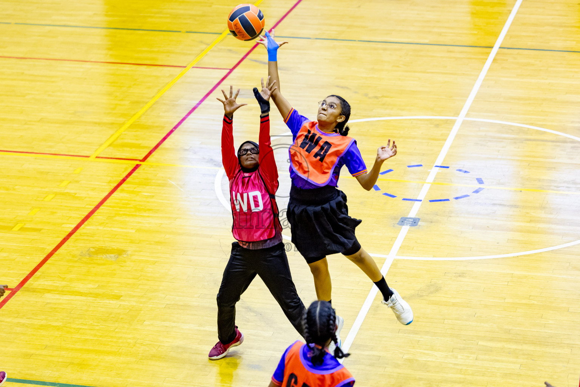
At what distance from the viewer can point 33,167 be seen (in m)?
18.3

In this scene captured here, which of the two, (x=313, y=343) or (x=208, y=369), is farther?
(x=208, y=369)

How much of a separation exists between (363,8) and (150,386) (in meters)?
20.8

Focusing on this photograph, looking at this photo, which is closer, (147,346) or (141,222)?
(147,346)

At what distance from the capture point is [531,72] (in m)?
23.3

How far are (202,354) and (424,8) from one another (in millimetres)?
20127

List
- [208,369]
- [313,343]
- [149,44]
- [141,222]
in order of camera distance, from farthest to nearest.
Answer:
1. [149,44]
2. [141,222]
3. [208,369]
4. [313,343]

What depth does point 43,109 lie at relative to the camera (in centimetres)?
2178

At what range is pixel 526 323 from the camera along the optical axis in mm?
11977

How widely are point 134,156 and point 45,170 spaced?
4.20 ft

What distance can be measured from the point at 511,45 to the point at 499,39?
2.64 feet

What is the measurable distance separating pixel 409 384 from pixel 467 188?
630 centimetres

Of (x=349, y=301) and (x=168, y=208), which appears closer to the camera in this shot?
(x=349, y=301)

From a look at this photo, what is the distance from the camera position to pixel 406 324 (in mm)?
11594

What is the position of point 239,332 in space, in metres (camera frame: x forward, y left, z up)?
(11.87, 0.43, -1.18)

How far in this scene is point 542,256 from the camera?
13914mm

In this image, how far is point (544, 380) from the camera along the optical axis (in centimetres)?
1059

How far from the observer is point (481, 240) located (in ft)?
47.8

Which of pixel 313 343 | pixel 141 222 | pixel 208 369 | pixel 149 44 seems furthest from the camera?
pixel 149 44

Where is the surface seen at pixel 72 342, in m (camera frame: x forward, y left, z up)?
(11.80, 1.84, -1.26)

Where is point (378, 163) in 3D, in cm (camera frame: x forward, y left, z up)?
(961, -61, 20)

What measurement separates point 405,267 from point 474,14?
55.1ft

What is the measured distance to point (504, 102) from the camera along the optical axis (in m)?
21.2
